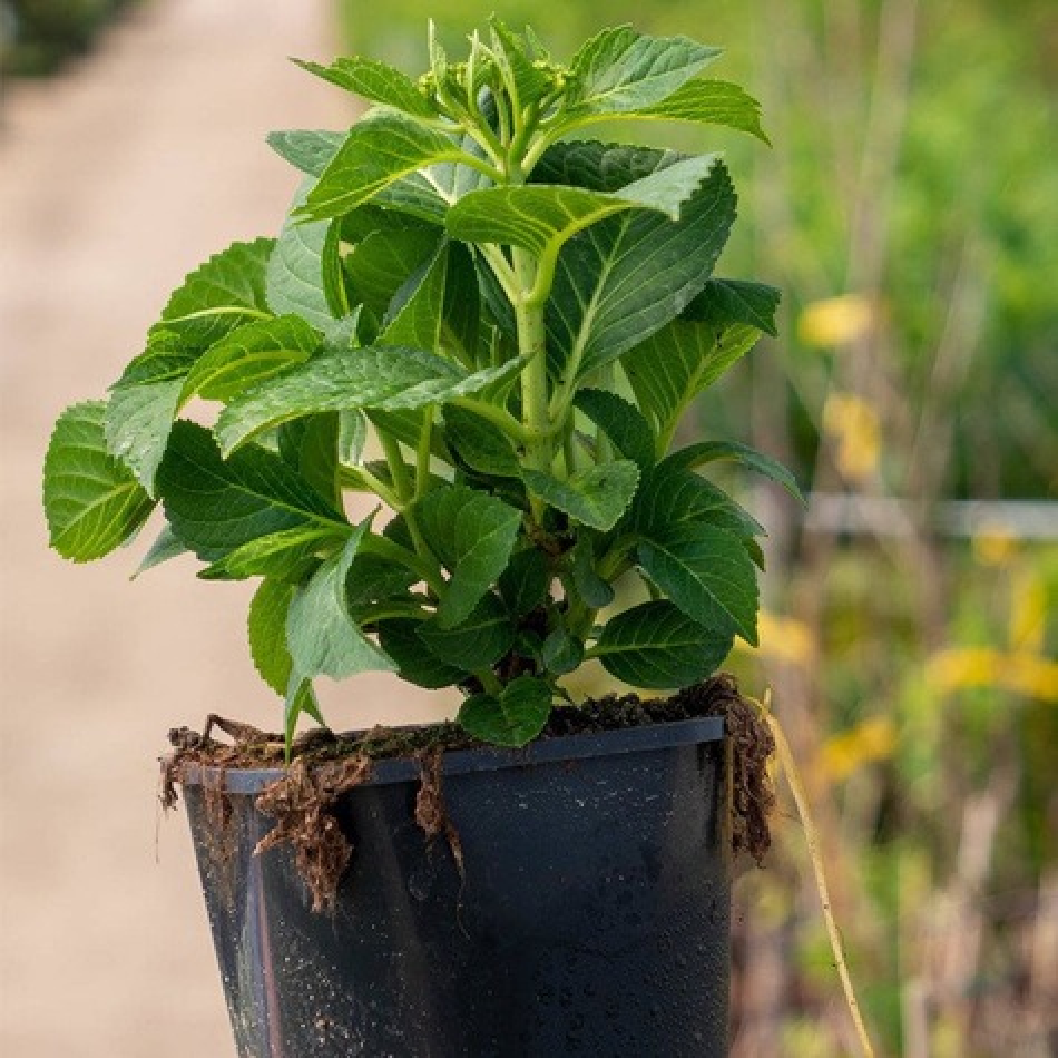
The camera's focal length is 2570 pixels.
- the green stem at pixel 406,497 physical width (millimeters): 5
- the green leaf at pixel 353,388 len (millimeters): 92
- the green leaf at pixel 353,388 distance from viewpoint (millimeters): 766
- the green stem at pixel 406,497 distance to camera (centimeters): 85
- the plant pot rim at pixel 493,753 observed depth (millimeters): 795
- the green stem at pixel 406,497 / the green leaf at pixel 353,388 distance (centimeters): 9
